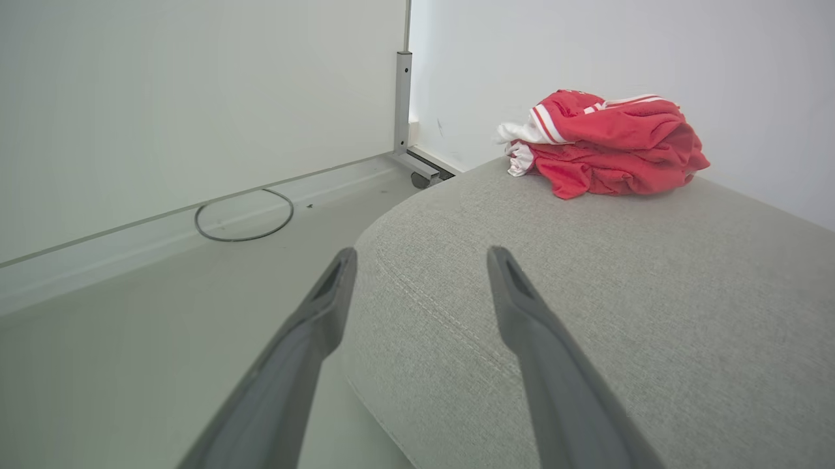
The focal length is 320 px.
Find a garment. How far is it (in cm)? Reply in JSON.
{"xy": [607, 143], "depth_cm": 33.0}
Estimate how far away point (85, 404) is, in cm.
44.1
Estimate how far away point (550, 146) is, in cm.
38.3
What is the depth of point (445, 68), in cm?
94.0
